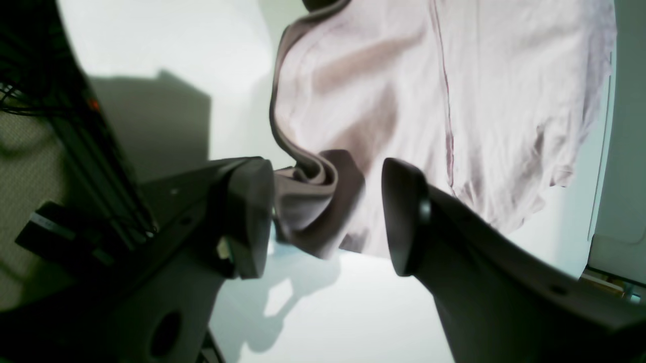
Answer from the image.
Q: distance camera the point at (221, 118)
Answer in m.
A: 0.123
Q: If I'm looking through this camera, how far away is the point at (154, 167)? Answer in m.
A: 0.119
Q: I need to know which is nearer the camera, the point at (279, 284) or the point at (179, 150).
A: point at (179, 150)
Q: How far back from the lens is the point at (262, 130)? Answer in m.
A: 0.133
